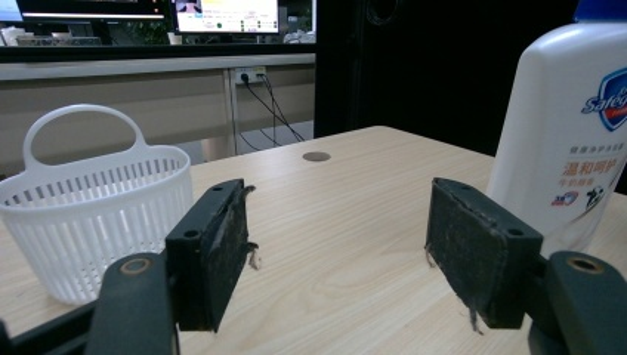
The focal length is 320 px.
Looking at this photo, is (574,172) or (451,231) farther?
(574,172)

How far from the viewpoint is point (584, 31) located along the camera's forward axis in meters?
0.194

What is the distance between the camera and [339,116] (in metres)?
1.630

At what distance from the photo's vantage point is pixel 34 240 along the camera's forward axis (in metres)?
0.215

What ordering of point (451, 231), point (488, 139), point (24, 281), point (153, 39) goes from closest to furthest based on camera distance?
1. point (451, 231)
2. point (24, 281)
3. point (488, 139)
4. point (153, 39)

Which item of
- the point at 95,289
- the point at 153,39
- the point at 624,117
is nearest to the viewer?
the point at 624,117

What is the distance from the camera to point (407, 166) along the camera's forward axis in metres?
0.534

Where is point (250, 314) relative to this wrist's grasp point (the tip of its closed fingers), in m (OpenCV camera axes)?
(-0.057, 0.097, 0.129)

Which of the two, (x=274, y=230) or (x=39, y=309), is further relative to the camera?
(x=274, y=230)

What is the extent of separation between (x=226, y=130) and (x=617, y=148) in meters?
1.739

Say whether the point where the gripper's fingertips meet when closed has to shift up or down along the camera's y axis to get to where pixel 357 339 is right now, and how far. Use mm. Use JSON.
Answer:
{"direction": "down", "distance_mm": 107}

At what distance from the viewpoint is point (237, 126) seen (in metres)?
1.796

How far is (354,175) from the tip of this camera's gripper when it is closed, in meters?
0.384

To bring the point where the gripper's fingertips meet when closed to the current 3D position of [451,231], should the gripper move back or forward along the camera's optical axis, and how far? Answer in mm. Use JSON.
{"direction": "back", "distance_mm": 24}

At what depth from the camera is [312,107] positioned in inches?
80.33

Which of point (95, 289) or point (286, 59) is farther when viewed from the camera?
point (286, 59)

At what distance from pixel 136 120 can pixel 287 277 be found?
1.515 m

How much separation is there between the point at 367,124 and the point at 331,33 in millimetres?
461

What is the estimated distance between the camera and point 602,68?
0.192 meters

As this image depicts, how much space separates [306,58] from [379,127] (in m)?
1.268

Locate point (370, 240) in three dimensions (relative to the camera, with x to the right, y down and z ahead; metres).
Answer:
(0.061, 0.066, 0.334)

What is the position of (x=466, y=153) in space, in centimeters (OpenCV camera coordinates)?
(29.5, -4.6, 60.8)

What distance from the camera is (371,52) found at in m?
1.457

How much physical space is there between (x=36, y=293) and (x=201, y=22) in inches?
71.68

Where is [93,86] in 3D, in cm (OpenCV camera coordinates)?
(-93.9, -39.1, 136.7)

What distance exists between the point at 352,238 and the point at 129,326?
0.296 m

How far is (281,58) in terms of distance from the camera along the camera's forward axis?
5.849 feet
